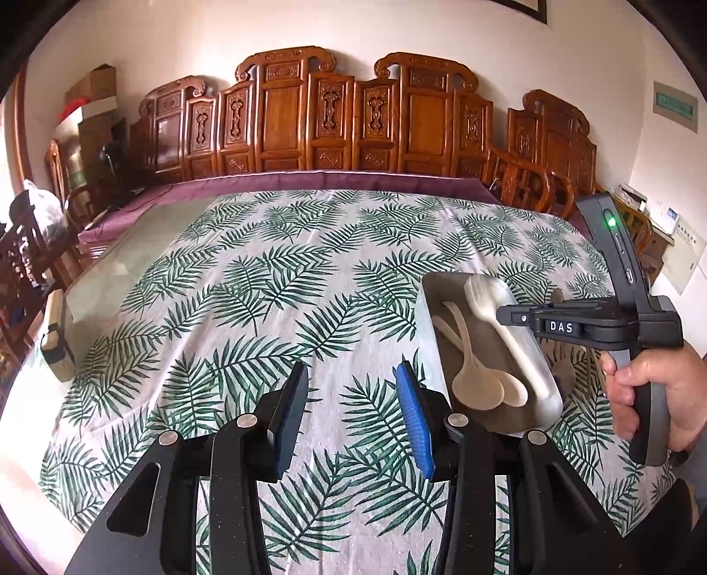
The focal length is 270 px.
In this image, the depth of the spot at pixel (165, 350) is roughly 0.282 meters.
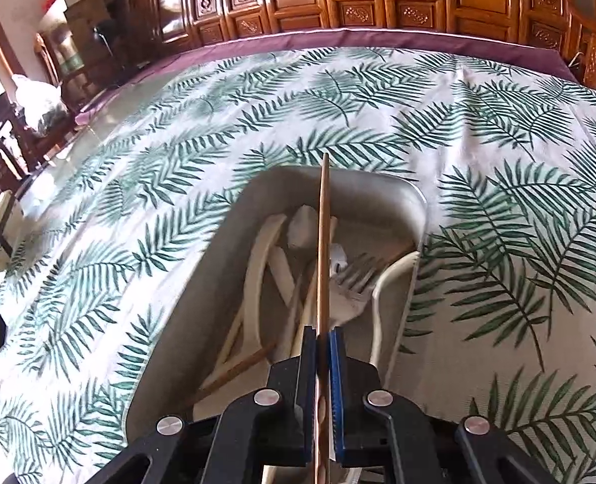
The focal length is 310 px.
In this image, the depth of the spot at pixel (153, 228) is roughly 0.295 meters.
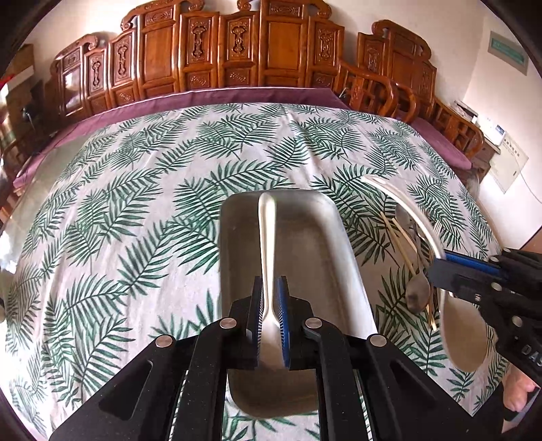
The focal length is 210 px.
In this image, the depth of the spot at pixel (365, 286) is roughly 0.221 meters.
